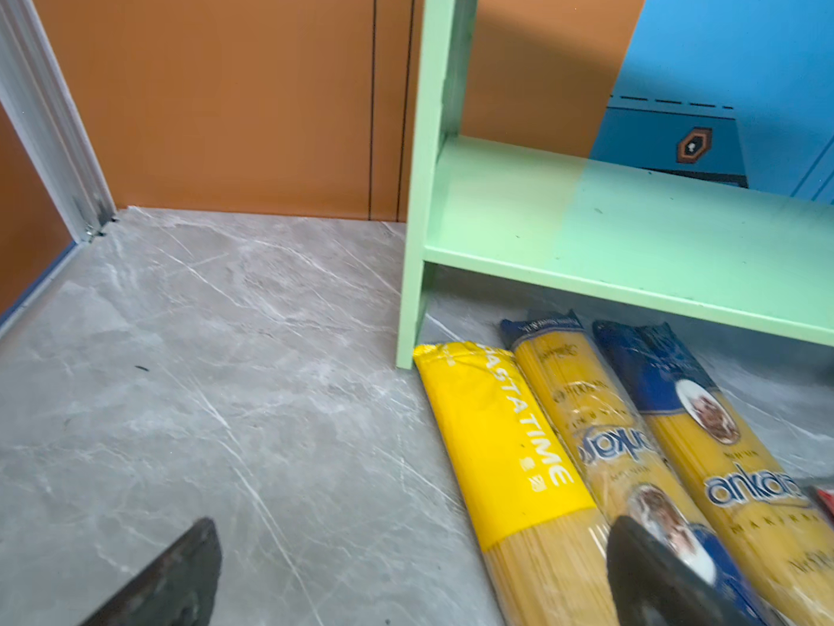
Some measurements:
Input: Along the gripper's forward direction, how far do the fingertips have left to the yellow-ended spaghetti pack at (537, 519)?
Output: That'd be 3.8 inches.
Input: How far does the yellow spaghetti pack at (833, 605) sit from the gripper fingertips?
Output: About 11.0 inches.
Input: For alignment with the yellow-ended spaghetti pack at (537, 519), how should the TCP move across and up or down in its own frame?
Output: To line the gripper up with the yellow-ended spaghetti pack at (537, 519) in its own frame, it should move 2.9 inches right and 4.7 inches down.
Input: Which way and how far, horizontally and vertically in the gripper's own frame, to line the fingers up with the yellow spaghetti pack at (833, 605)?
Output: The sideways and vertical offset from the gripper's axis to the yellow spaghetti pack at (833, 605) is 9.1 inches right and 5.6 inches down.
